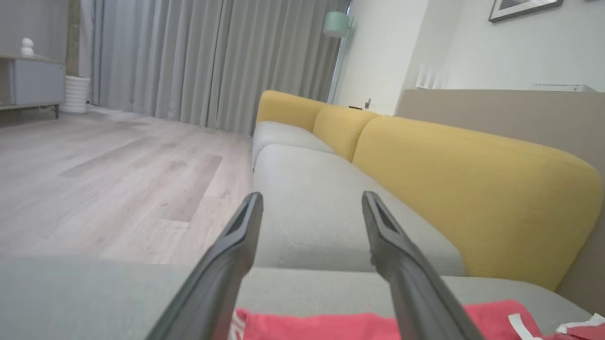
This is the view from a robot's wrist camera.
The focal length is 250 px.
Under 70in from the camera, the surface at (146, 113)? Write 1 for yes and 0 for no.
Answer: 0
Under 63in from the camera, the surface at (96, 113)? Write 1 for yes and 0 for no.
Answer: 0
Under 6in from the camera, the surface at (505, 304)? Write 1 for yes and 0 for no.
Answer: 0
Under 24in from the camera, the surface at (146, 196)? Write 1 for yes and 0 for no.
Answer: 0
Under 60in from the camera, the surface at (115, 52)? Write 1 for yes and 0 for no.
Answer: 0
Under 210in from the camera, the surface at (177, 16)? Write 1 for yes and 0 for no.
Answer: 1
